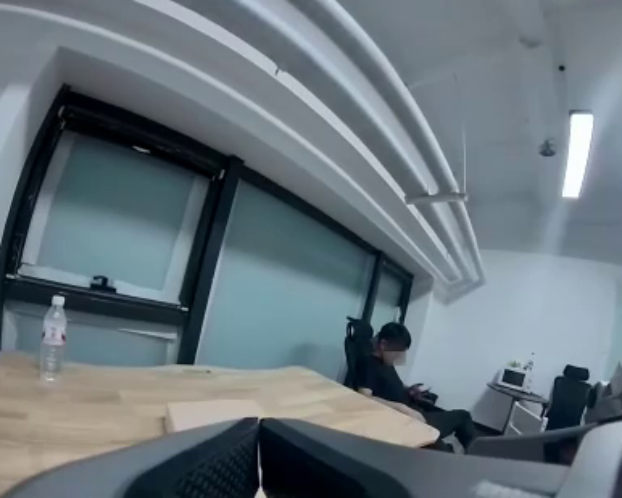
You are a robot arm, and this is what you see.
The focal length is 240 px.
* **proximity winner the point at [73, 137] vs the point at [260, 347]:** the point at [73, 137]
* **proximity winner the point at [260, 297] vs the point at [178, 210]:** the point at [178, 210]
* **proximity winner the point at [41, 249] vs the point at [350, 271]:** the point at [41, 249]
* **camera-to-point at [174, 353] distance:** 107.0 cm
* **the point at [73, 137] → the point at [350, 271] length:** 214.5 cm
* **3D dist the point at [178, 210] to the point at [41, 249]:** 68.3 cm
